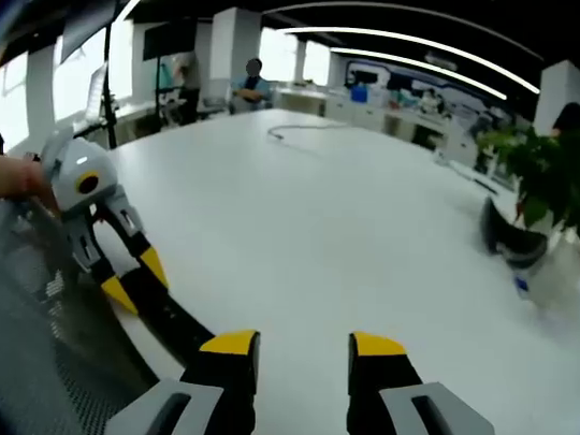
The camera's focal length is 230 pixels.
- Need the camera-distance difference: the point at column 172, row 71 minus the remote seen at column 171, row 316. In cm, please. Use a full sentence.
- The additional distance from the camera to the point at column 172, row 71, beyond the remote seen at column 171, row 316, is 122.4 cm.
- Which one is deeper in the image, the point at column 424, row 105 or the point at column 396, row 293? Use a full sentence.
- Checking the point at column 396, row 293 against the point at column 424, row 105, the farther from the camera turns out to be the point at column 424, row 105.
- How far from the point at column 292, row 344 is the remote seen at column 171, row 316? In cm, please. Use a full sentence.
- The direct distance between the remote seen at column 171, row 316 and the point at column 292, row 344 works out to 11.9 cm.
- Which is the more faraway one, the point at column 473, row 83 or the point at column 127, row 298? Use a full sentence.
- Measured from the camera, the farther of the point at column 473, row 83 and the point at column 127, row 298 is the point at column 473, row 83.
- Please tell me the depth of the point at column 292, row 344 as seen from the camera. In cm, please. Use a full sentence.
- Measured from the camera, the point at column 292, row 344 is 18.6 cm away.
